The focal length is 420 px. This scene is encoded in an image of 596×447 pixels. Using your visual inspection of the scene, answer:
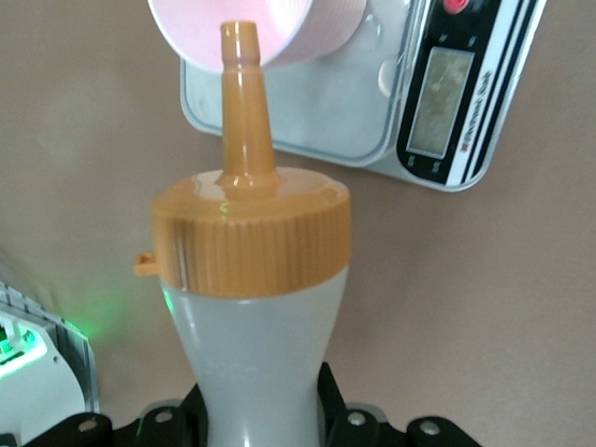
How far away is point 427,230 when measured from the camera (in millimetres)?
269

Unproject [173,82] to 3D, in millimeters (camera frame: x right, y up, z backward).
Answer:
(-97, 110, -326)

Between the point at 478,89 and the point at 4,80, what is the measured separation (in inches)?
17.75

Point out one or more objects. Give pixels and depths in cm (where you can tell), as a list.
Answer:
- pink cup (298,11)
- orange cap (244,242): 8.7 cm
- sauce bottle (256,327): 9.4 cm

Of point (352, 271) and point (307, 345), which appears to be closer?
point (307, 345)

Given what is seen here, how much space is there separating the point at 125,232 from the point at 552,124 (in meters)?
0.367

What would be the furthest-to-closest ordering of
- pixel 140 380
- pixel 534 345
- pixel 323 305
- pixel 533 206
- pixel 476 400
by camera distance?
pixel 140 380 > pixel 476 400 > pixel 534 345 > pixel 533 206 > pixel 323 305

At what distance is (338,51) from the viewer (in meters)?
0.223

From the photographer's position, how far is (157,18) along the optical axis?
0.165 m

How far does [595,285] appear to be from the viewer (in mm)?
233

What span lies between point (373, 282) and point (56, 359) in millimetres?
459

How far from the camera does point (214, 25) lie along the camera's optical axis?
0.557ft

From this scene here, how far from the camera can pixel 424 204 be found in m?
0.265

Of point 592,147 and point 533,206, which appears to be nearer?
point 592,147

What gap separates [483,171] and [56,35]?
0.373 meters

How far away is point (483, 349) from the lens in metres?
0.276

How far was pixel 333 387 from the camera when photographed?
135 millimetres

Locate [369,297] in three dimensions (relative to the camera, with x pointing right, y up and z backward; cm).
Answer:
(5.3, -5.4, -30.5)
